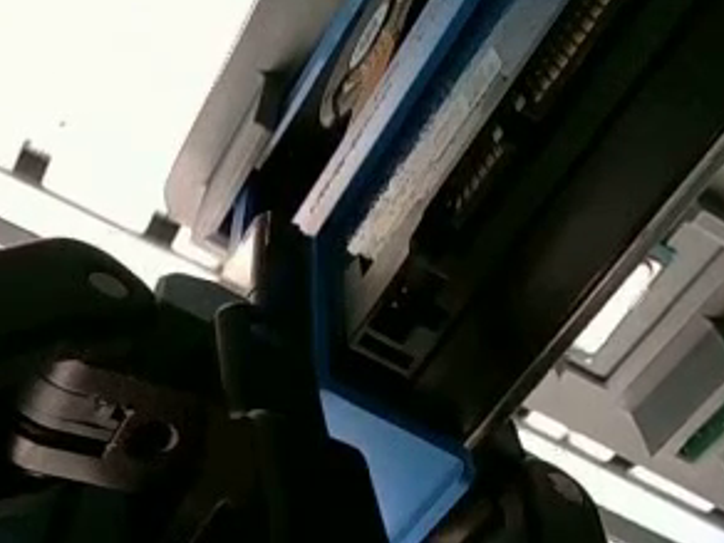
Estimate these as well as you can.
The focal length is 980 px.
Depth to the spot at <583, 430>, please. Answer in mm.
300mm.
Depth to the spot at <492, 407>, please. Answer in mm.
137mm.
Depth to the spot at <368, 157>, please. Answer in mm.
151mm.
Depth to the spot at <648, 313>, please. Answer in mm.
270mm.
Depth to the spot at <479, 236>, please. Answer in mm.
135mm.
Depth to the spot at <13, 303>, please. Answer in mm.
98mm.
